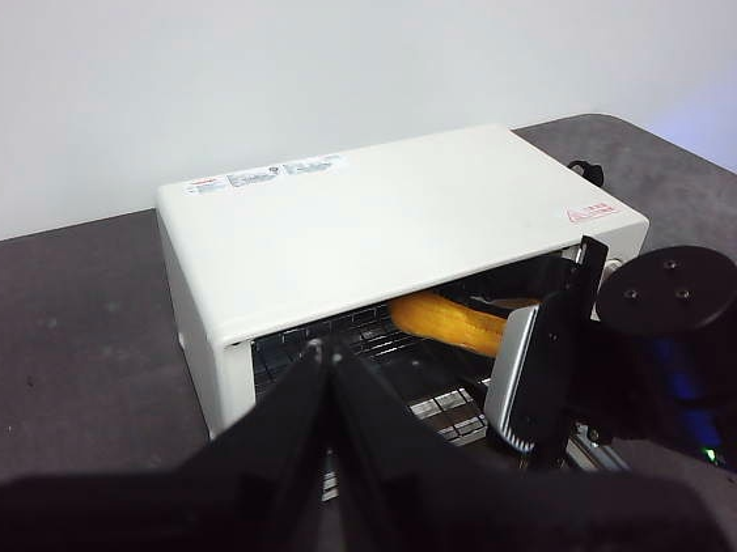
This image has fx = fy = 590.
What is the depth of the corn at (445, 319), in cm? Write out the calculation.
Real size ≈ 3.2 cm
Edges: (439, 342), (451, 301)
Apparent size = √((451 − 439)² + (342 − 301)²) = 43 px
Depth = focal length × real size / apparent size = 590 × 3.2 / 43 = 43.9 cm
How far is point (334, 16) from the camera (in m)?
0.829
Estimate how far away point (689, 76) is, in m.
1.219
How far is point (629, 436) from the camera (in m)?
0.272
